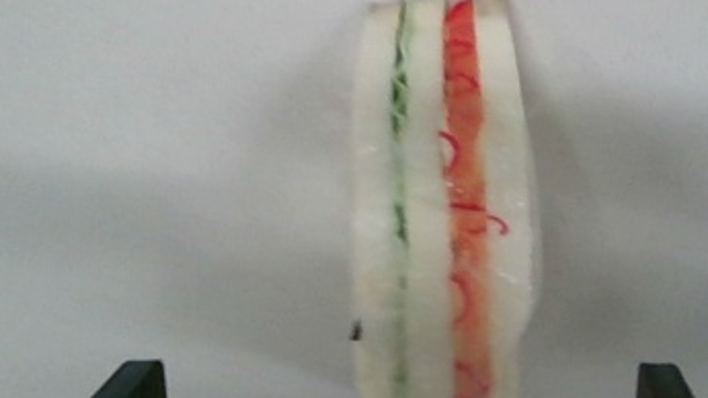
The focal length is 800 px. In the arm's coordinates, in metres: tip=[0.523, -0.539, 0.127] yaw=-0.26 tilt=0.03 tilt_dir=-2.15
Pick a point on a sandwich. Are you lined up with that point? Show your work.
Sandwich: at (446, 234)
Spot straight below the gripper: (424, 267)
Error right in the picture ≈ 0.005 m
Error up in the picture ≈ 0.008 m
Picture right, in the arm's axes = (cos(yaw), sin(yaw)) = (cos(-0.26), sin(-0.26)) = (0.966, -0.257)
Picture up, in the arm's axes = (-sin(yaw), cos(yaw)) = (0.257, 0.966)
Move = error right × picture right + error up × picture up = 0.005 × (0.966, -0.257) + 0.008 × (0.257, 0.966) = (0.007, 0.006) m
Goal = tip + move = (0.523, -0.539) + (0.007, 0.006) = (0.530, -0.533) m
Distance to move = √(0.007² + 0.006²) = 0.009 m
Lined up (within 0.02 m)? 0.009 < 0.02, so yes
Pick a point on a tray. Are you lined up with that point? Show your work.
Tray: at (115, 27)
Spot straight below the gripper: (424, 267)
Error right in the picture ≈ -0.109 m
Error up in the picture ≈ 0.062 m
Picture right, in the arm's axes = (cos(yaw), sin(yaw)) = (cos(-0.26), sin(-0.26)) = (0.966, -0.257)
Picture up, in the arm's axes = (-sin(yaw), cos(yaw)) = (0.257, 0.966)
Move = error right × picture right + error up × picture up = -0.109 × (0.966, -0.257) + 0.062 × (0.257, 0.966) = (-0.089, 0.088) m
Goal = tip + move = (0.523, -0.539) + (-0.089, 0.088) = (0.434, -0.451) m
Distance to move = √((-0.089)² + 0.088²) = 0.125 m
Lined up (within 0.02 m)? 0.125 ≥ 0.02, so no
